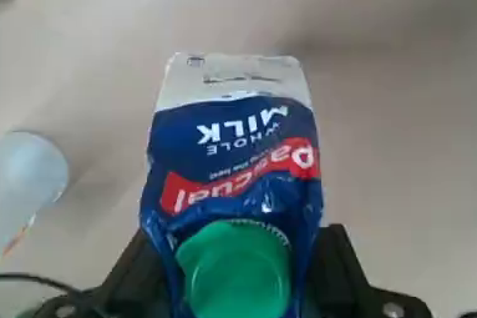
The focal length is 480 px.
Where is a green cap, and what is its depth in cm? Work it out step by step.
Pixel: (234, 262)
Edges: (186, 278), (289, 278)
Size in pixels = 289 - 186 = 103 px
Real size ≈ 2.5 cm
Distance from the camera = focal length * real size / size in pixels = 480 * 2.5 / 103 = 11.7 cm
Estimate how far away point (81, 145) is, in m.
0.51
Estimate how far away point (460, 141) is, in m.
0.49
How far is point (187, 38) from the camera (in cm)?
46.5
